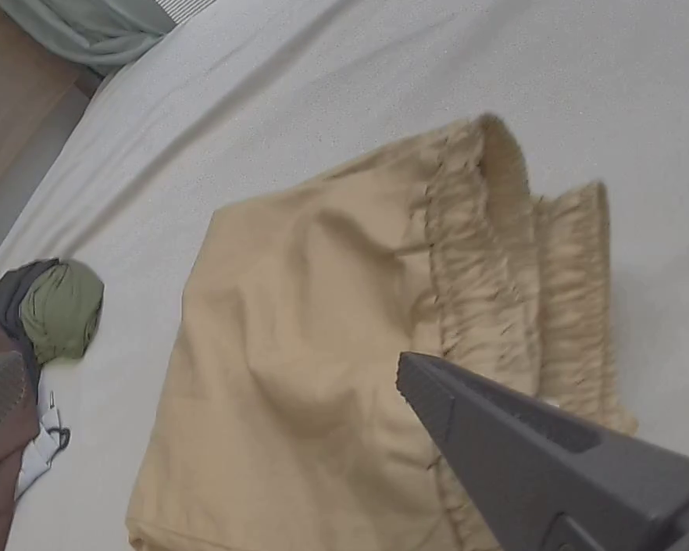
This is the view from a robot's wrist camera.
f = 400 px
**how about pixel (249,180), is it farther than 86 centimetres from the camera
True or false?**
False

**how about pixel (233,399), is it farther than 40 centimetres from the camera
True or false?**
False

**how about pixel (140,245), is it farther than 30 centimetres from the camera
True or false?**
True

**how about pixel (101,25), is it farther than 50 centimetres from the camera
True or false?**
True

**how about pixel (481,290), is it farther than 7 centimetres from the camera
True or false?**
True

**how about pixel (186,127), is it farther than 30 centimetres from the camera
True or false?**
True

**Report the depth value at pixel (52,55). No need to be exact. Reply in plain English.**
Roughly 86 centimetres from the viewpoint.

